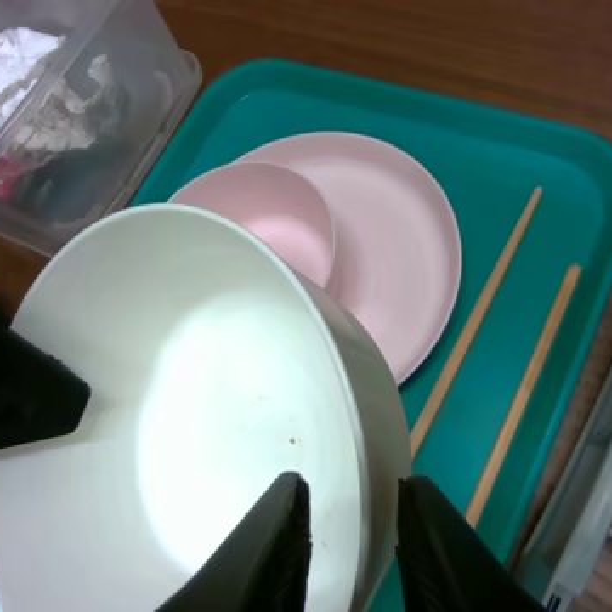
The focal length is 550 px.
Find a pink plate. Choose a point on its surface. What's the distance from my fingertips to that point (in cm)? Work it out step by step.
Where the fingertips would meet: pixel (350, 506), depth ≈ 9.5 cm
Pink plate: pixel (396, 228), depth ≈ 33.0 cm
Forward = object depth − fingertip depth = 33.0 − 9.5 = 23.5 cm
Right of the fingertips ≈ 2.7 cm
Down from the fingertips ≈ -7.9 cm
Straight-line distance = √(forward² + right² + down²) = √(23.5² + 2.7² + (-7.9)²) = 24.9 cm
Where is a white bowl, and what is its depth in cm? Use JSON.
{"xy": [233, 371], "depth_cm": 16.3}
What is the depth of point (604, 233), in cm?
29.9
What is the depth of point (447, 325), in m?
0.30
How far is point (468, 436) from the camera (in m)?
0.28
